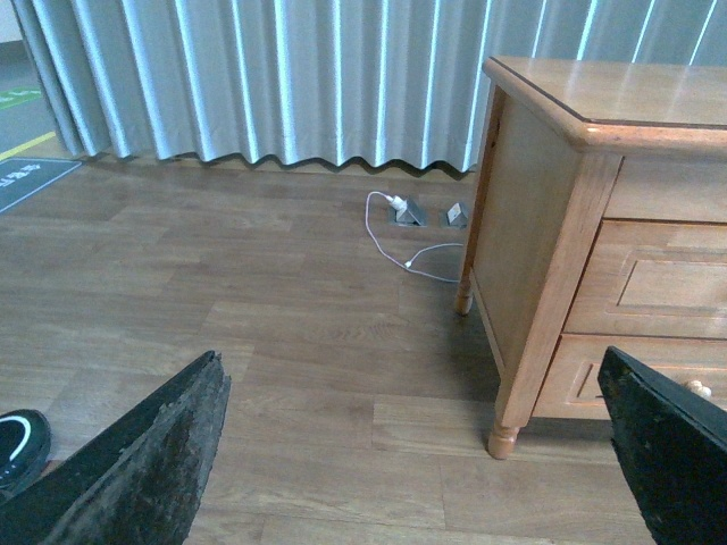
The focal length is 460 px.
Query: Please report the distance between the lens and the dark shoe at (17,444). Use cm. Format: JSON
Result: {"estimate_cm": 62.3}
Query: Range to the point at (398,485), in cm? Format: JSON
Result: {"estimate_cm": 65.8}
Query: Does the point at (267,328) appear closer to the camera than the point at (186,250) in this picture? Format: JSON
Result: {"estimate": true}
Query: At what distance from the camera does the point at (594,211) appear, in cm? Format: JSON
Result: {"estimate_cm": 44.1}
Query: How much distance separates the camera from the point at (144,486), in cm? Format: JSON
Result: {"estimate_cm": 6.8}
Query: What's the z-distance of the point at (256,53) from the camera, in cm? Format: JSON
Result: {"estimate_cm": 148.2}
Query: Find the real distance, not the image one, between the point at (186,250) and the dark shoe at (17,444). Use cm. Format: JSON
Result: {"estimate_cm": 65.9}
